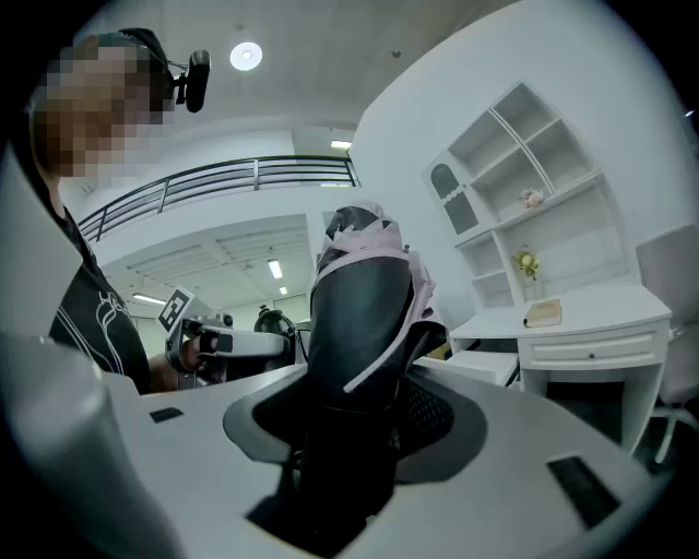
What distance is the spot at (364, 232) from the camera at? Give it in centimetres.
About 10.7 centimetres.
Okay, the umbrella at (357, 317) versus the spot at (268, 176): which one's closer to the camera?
The umbrella at (357, 317).
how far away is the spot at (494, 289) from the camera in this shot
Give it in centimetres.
About 108.3 centimetres.
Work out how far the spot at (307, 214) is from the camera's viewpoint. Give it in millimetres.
About 1777 millimetres.
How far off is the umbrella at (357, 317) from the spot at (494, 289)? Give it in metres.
About 1.526 metres.
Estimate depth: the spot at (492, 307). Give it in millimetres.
About 1041 millimetres.
